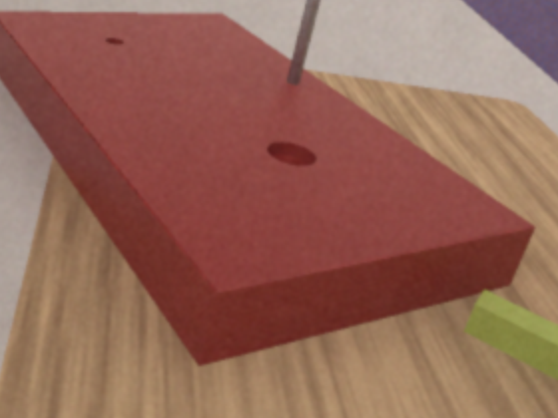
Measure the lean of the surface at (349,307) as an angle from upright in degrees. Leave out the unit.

0

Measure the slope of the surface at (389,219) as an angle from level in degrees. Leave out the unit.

0

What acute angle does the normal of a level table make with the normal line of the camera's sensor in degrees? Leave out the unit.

61

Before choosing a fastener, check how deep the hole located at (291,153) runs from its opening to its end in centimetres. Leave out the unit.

0.4

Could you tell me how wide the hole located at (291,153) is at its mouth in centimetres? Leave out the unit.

1.5

